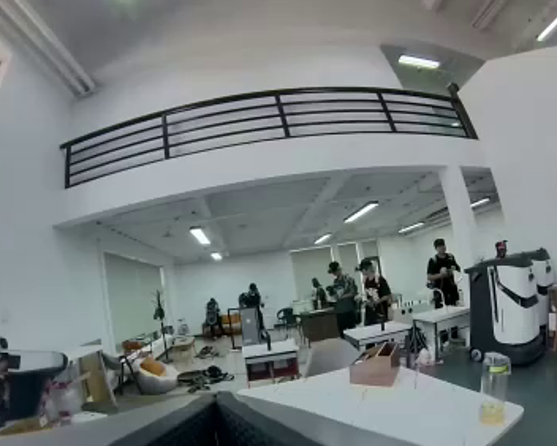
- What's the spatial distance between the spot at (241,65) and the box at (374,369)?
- approx. 4.0 m
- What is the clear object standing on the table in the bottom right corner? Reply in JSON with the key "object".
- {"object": "clear container with some yellowish contents at the bottom"}
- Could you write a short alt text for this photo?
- Several people stand among white tables and equipment in a white-walled room with a railed balcony above.
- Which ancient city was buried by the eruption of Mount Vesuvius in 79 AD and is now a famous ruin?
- Pompeii was buried by the eruption of Mount Vesuvius in 79 AD.
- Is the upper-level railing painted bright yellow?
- No, it's black.
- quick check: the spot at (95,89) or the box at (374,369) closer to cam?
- the box at (374,369)
